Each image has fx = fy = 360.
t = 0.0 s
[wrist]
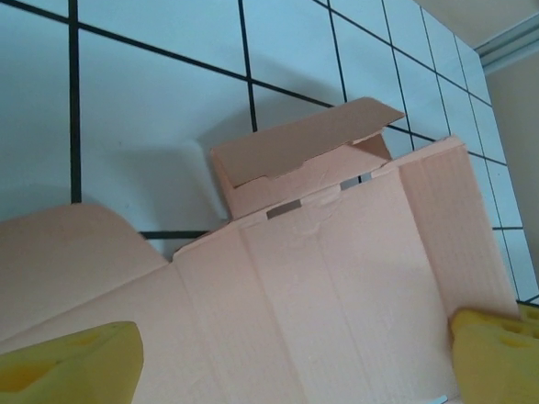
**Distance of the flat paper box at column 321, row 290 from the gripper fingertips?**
11.0 centimeters.

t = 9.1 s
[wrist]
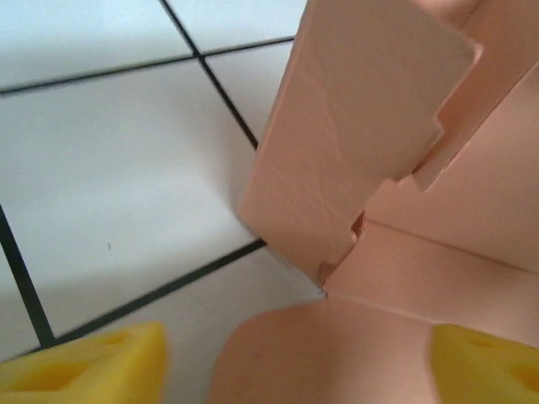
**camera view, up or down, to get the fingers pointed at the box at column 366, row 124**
Up.

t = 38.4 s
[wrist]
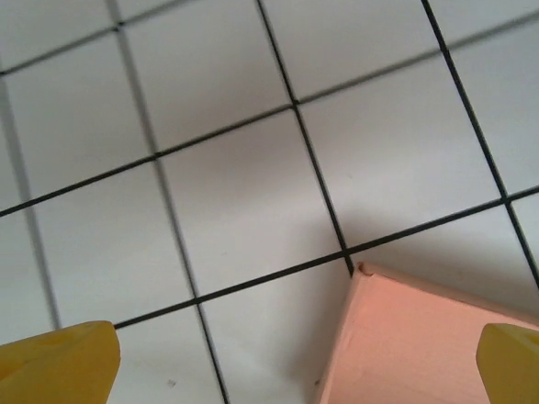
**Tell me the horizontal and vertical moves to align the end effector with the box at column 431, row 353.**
Right: 8.0 centimeters; down: 9.8 centimeters.

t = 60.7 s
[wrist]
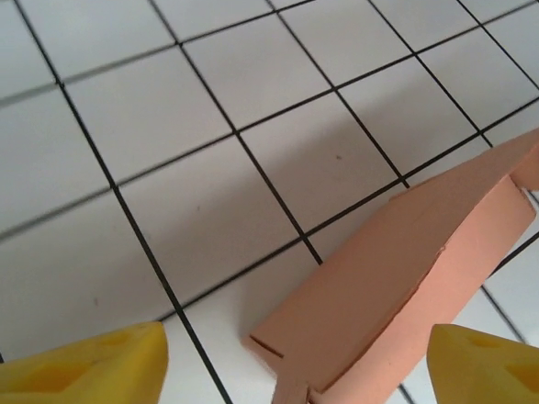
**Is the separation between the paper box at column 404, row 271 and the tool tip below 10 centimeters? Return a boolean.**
True

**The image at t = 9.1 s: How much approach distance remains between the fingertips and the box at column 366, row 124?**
1.9 centimeters.

